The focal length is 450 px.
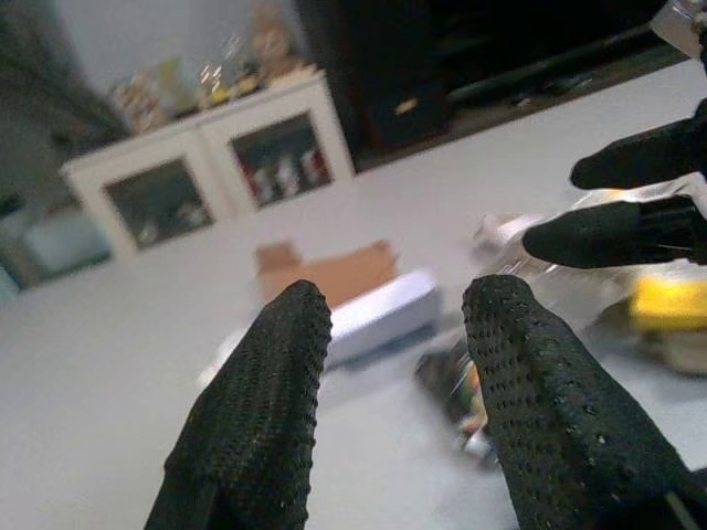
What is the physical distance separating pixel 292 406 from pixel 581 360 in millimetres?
43

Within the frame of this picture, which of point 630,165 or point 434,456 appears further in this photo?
point 434,456

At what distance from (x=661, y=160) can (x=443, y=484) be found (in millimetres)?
199

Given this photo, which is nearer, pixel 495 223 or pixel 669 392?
pixel 669 392

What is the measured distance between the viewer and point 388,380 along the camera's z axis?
34.8cm

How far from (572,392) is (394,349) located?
0.320 m

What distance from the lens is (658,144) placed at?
18.5 centimetres

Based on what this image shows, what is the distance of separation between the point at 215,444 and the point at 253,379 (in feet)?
0.036

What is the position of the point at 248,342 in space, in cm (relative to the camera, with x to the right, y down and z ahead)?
(-1.8, 1.3, 7.5)

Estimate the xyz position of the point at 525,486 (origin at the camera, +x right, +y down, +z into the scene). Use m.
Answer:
(0.027, 0.035, 0.070)

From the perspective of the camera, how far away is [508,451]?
77 millimetres

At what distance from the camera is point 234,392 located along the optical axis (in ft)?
0.215

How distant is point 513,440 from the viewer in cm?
7.5

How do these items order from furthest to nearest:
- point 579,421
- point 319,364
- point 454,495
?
1. point 454,495
2. point 319,364
3. point 579,421

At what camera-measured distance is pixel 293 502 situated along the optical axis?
0.065m

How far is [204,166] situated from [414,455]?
3.483 feet

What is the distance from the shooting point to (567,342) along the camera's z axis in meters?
0.069

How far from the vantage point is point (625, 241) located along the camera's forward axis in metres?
0.189

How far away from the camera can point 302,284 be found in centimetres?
9.3

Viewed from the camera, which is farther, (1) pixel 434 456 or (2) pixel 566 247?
(1) pixel 434 456

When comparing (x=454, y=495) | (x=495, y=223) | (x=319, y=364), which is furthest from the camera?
(x=495, y=223)

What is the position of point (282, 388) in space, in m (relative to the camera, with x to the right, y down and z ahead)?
(-0.010, 0.018, 0.066)

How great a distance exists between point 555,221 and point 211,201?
1.119 meters
